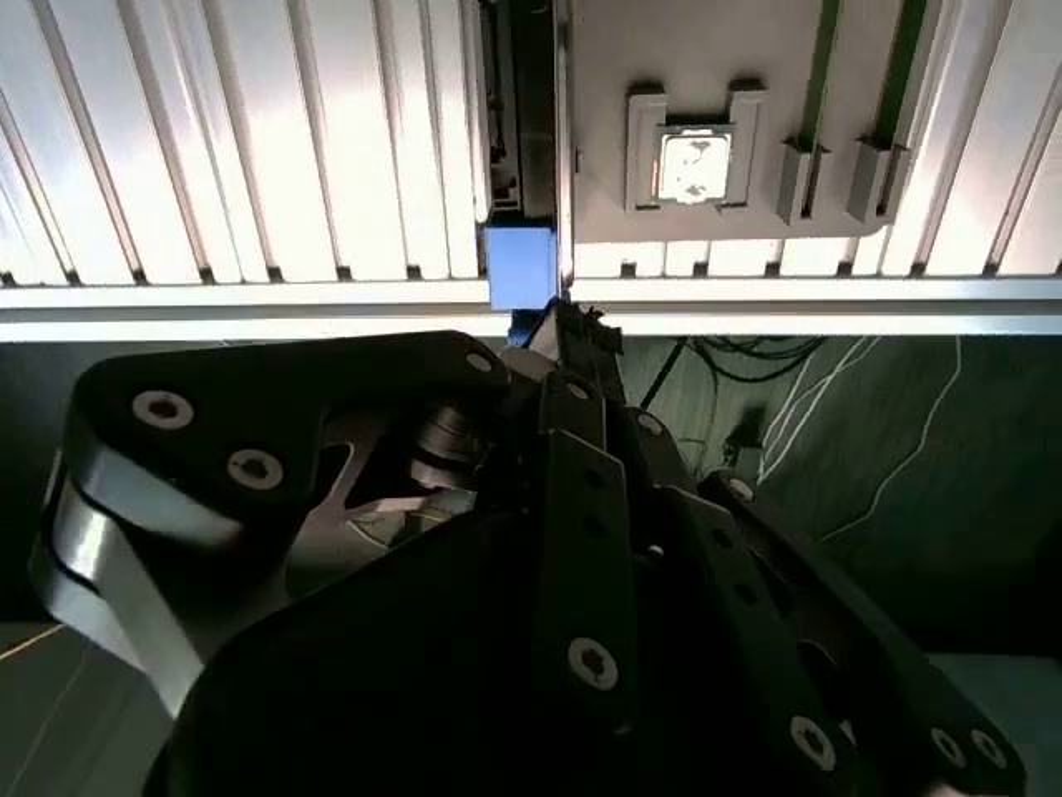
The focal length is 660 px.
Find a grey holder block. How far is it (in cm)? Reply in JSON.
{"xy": [880, 178], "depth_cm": 30.3}
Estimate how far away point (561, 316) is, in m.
0.156
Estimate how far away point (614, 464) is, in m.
0.101
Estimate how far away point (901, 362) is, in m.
1.354
